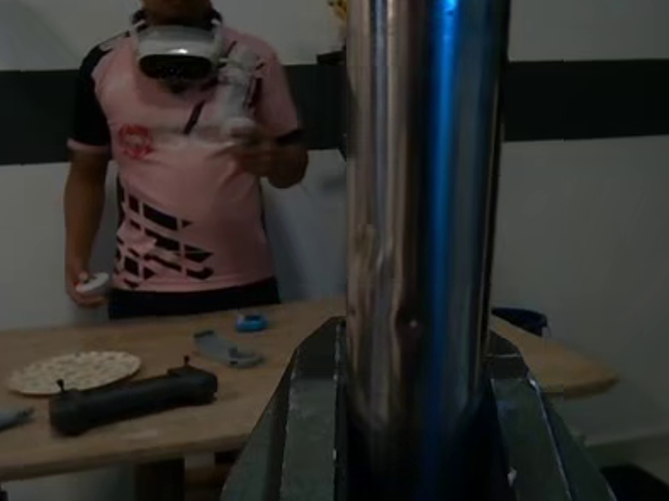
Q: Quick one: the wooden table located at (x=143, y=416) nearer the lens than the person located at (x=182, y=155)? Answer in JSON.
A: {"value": true}
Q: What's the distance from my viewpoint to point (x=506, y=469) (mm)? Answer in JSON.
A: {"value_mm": 69}
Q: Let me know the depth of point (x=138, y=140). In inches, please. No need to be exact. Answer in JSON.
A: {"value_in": 48}
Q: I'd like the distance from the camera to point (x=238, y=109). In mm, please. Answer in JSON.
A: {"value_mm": 1246}
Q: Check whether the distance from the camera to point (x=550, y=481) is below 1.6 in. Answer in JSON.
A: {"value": false}
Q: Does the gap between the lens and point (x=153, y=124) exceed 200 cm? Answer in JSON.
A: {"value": false}
